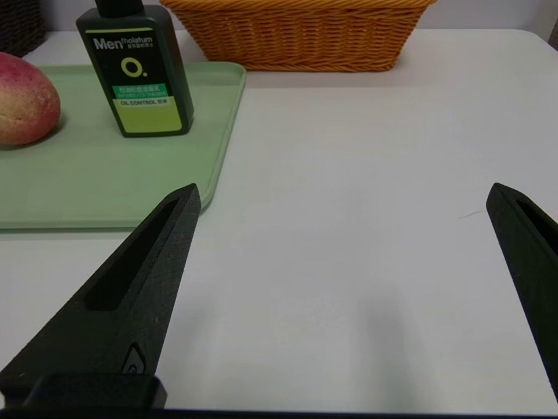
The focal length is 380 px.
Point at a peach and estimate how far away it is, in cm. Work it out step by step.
Location: (6, 93)
Edge pixels: (1, 52), (11, 145)
Span in pixels = √((11 − 1)² + (145 − 52)²) = 94 px
Real span ≈ 7.6 cm
Depth = focal length × real span ÷ span in pixels = 380 × 7.6 ÷ 94 = 30.7 cm
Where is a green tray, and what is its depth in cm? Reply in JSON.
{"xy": [88, 179], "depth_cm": 30.2}
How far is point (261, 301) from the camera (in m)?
0.219
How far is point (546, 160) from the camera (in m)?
0.318
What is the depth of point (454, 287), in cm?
22.5
